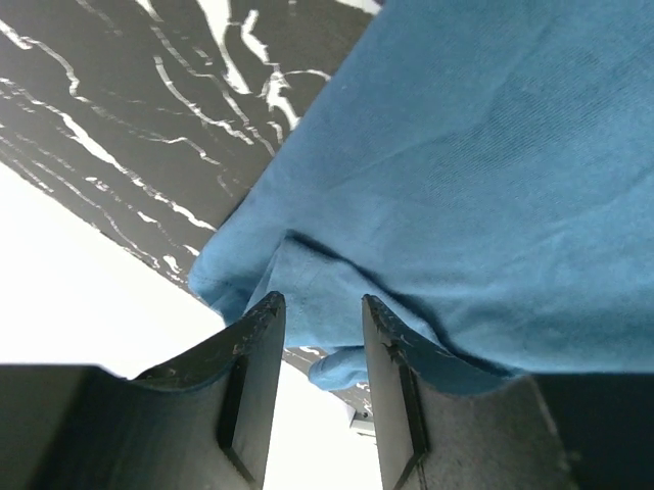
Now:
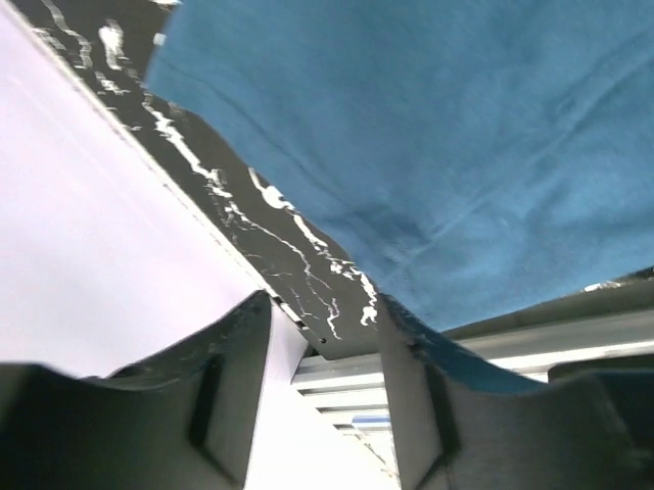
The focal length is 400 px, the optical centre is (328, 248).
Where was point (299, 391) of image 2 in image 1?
[357, 433]
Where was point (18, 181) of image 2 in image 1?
[131, 329]
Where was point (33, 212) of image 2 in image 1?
[143, 349]
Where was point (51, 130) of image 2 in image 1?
[145, 288]
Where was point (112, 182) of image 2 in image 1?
[191, 316]
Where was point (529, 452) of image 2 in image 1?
on the gripper
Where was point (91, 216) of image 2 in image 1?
[181, 339]
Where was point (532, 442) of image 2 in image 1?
on the gripper
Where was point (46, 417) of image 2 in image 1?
on the gripper
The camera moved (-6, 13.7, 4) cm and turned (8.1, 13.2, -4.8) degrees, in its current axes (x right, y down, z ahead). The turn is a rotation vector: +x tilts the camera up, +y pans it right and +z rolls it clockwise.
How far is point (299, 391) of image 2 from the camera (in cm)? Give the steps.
In image 1: (357, 433)
Lens distortion: small
Corrected for the turn = (357, 433) rotated by (-8.1, -13.2, 4.8) degrees = (243, 509)
Disparity in y = 509 − 391 = 118 px
Pixels from centre = 509 − 248 = 261 px
Depth = (focal length × move down − pixels from centre × move ahead) ÷ disparity = (400 × 13.7 − 261 × 4) ÷ 118 = (5480 − 1044) ÷ 118 = 4436 ÷ 118 = 37.6 cm
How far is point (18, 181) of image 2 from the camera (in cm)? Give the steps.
In image 1: (131, 329)
Lens distortion: small
Corrected for the turn = (131, 329) rotated by (-8.1, -13.2, 4.8) degrees = (-23, 384)
Disparity in y = 384 − 181 = 203 px
Pixels from centre = 384 − 248 = 136 px
Depth = (focal length × move down − pixels from centre × move ahead) ÷ disparity = (400 × 13.7 − 136 × 4) ÷ 203 = (5480 − 544) ÷ 203 = 4936 ÷ 203 = 24.3 cm
